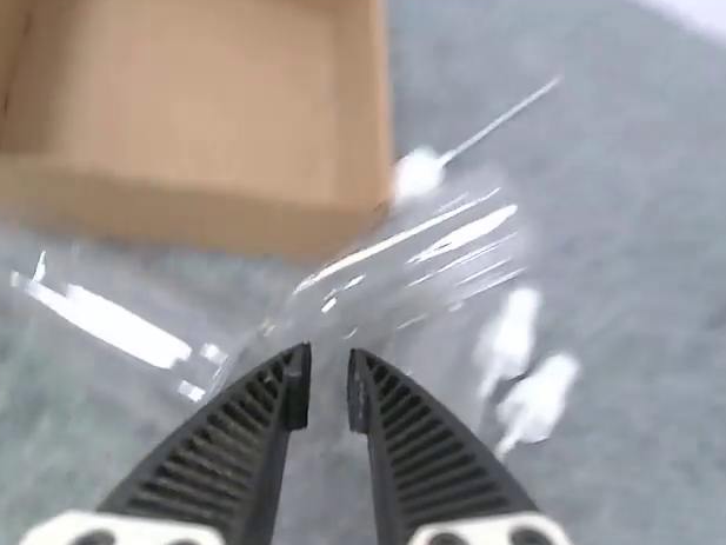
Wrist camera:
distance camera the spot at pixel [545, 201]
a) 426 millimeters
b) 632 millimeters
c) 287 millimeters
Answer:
c
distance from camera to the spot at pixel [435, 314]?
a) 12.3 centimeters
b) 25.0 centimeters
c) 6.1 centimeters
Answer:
b
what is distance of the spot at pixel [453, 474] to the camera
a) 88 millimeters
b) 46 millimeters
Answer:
a
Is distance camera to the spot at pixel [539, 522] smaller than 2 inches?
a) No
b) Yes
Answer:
a
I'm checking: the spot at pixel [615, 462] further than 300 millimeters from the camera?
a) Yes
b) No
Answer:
b
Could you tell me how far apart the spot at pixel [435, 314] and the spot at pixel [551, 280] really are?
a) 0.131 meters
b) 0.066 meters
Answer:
b
